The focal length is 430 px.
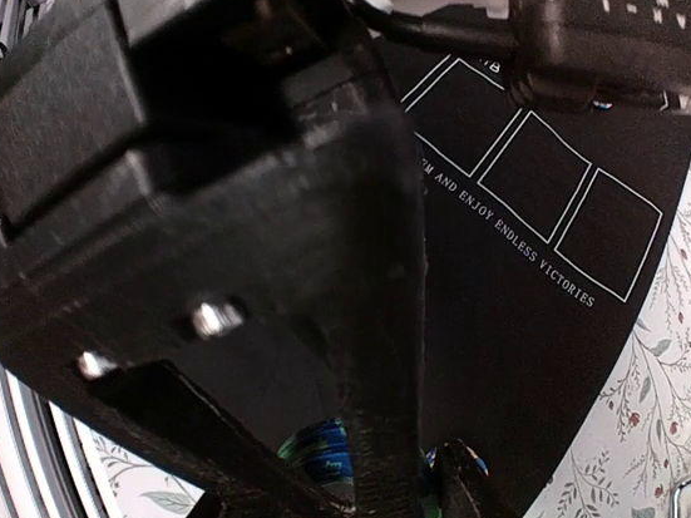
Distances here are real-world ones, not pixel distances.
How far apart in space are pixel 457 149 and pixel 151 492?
1.050 ft

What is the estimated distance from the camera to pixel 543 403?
0.851 feet

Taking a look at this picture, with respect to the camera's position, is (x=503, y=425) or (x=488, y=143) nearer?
(x=503, y=425)

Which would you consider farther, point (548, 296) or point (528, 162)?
point (528, 162)

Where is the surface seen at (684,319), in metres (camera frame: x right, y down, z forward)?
(0.301, 0.057, 0.296)

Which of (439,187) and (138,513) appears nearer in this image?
(138,513)

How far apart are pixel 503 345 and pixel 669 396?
6.98 inches

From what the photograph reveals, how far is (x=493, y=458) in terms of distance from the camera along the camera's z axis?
0.249 metres

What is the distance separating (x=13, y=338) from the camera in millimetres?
46

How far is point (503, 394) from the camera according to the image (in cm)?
26.1

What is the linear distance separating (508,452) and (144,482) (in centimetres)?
23.6

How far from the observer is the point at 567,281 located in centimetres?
28.5

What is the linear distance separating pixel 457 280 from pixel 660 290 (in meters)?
0.198

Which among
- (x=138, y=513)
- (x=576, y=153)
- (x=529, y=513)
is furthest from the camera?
(x=576, y=153)

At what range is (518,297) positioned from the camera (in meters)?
0.279

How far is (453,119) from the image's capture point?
0.313 metres

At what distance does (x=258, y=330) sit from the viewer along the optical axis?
25.8 cm

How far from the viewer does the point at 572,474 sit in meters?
0.254

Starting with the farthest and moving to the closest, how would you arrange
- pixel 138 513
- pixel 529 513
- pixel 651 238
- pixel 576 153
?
pixel 576 153 > pixel 651 238 > pixel 529 513 > pixel 138 513

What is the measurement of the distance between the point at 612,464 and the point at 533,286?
159 millimetres

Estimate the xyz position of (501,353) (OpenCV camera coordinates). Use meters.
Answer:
(0.104, 0.063, 0.269)

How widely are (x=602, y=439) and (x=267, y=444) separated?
0.795ft

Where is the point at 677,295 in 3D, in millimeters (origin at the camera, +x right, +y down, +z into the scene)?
(296, 35, 301)
